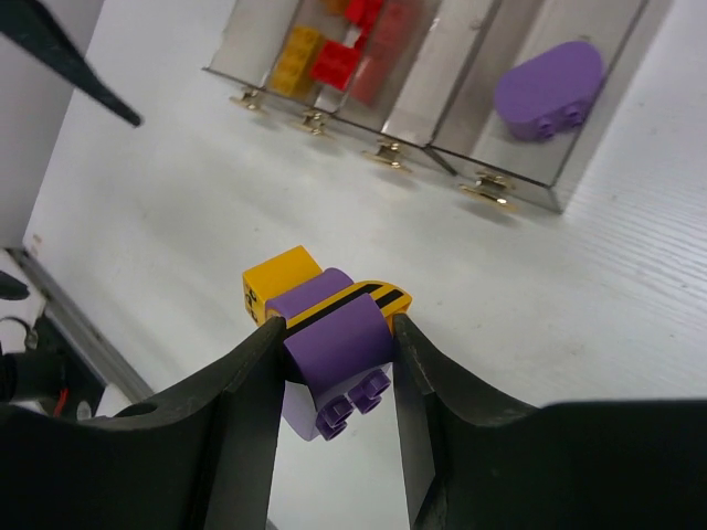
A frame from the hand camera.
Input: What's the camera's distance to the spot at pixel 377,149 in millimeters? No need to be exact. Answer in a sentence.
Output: The camera sees the spot at pixel 377,149 at a depth of 359 mm.
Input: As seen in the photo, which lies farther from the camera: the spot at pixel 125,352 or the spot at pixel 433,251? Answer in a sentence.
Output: Of the spot at pixel 125,352 and the spot at pixel 433,251, the more distant from the viewpoint is the spot at pixel 125,352.
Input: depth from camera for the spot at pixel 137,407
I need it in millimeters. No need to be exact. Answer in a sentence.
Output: The z-distance from the camera to the spot at pixel 137,407 is 76 mm.
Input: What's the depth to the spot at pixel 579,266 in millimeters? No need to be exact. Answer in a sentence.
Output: The depth of the spot at pixel 579,266 is 273 mm.
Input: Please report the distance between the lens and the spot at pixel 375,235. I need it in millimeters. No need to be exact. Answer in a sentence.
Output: The camera is separated from the spot at pixel 375,235 by 352 mm.
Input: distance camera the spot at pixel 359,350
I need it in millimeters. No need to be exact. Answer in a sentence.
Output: The distance from the camera to the spot at pixel 359,350 is 135 mm.
